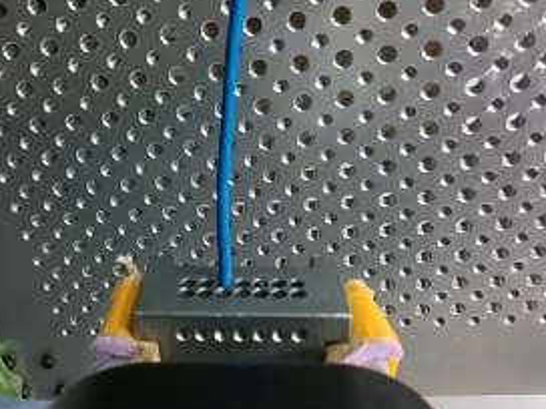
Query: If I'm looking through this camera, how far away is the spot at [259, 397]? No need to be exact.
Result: From the lens, the spot at [259, 397] is about 77 millimeters away.
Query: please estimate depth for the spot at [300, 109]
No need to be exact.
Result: The distance from the camera to the spot at [300, 109] is 303 millimeters.
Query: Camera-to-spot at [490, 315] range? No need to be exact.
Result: The image puts the spot at [490, 315] at a depth of 371 millimeters.
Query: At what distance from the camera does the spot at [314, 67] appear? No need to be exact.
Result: From where the picture was taken, the spot at [314, 67] is about 290 millimeters away.
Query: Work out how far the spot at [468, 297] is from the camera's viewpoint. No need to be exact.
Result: In this image, the depth of the spot at [468, 297] is roughly 364 millimeters.
